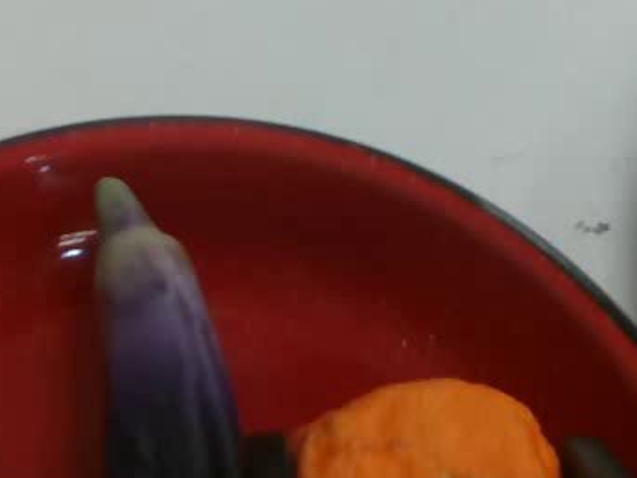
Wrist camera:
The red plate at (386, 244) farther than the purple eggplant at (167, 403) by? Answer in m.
0.047

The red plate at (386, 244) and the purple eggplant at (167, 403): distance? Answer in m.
0.071

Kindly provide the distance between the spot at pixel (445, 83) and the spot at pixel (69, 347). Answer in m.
0.123

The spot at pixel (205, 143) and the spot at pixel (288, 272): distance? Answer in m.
0.037

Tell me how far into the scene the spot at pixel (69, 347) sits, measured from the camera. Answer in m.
0.266

